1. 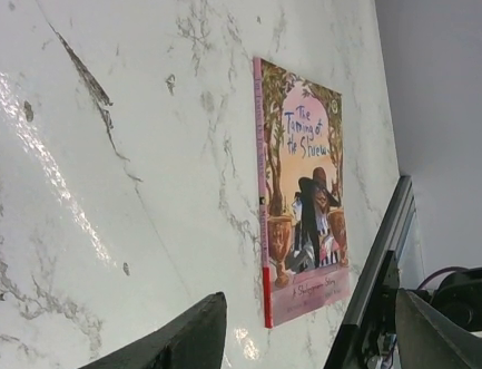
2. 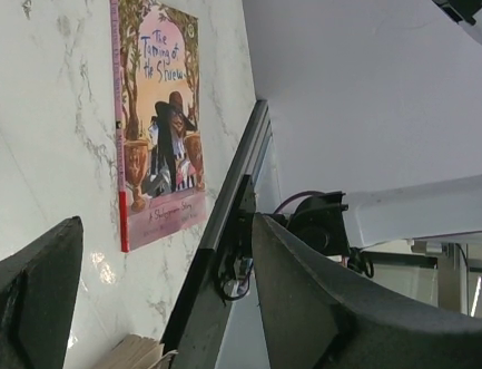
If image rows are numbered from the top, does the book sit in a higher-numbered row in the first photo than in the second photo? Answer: yes
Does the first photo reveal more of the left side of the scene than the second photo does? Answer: yes
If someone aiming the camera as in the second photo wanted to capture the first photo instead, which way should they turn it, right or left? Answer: left
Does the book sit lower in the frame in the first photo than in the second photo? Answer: yes
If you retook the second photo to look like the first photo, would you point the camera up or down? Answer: up
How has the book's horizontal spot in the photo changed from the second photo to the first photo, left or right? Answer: right
